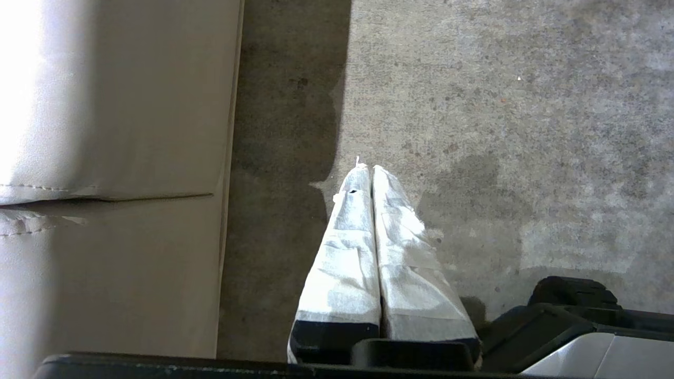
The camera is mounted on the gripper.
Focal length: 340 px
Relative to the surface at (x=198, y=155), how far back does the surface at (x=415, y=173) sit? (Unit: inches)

9.5

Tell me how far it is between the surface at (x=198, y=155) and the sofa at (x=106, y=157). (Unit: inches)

5.2

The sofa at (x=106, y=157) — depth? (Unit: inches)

7.5

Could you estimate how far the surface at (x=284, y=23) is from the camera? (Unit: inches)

22.2

